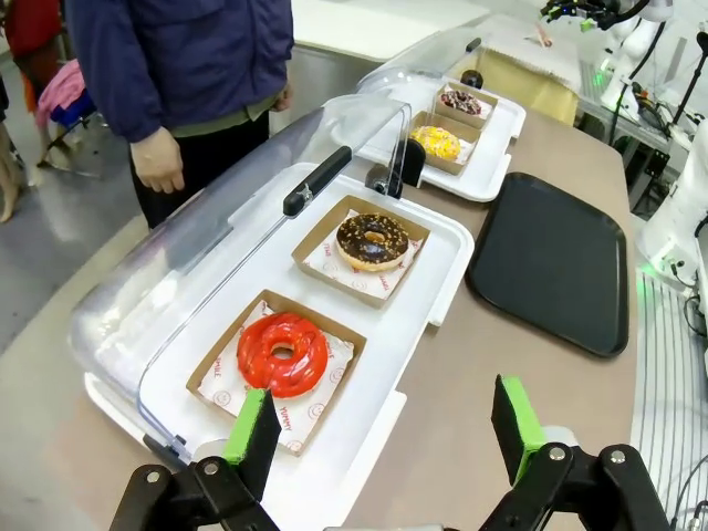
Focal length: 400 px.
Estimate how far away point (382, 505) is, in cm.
33.4
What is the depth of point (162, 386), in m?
0.38
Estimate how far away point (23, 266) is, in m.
1.47
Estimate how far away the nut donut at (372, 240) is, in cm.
51.7
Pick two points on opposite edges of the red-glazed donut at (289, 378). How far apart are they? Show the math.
Physical size ≈ 9.1 cm
Edges: (242, 334), (322, 374)
Size in the image = sqrt((322 - 242)^2 + (374 - 334)^2) = 89 px
